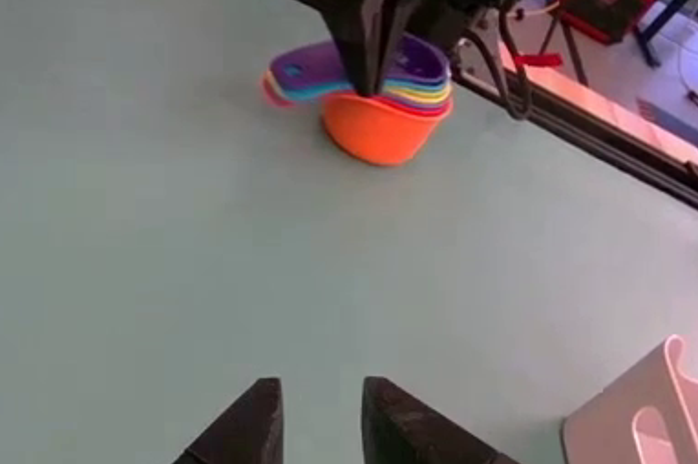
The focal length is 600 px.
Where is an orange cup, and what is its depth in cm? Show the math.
Position in the image: (380, 132)
Edge pixels: (326, 127), (430, 133)
Size in the image = √((430 − 326)² + (133 − 127)²) = 104 px
Physical size ≈ 7.3 cm
Depth = focal length × physical size / size in the image = 600 × 7.3 / 104 = 42.1 cm
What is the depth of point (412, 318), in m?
0.364
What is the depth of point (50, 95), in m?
0.355
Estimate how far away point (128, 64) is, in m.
0.398
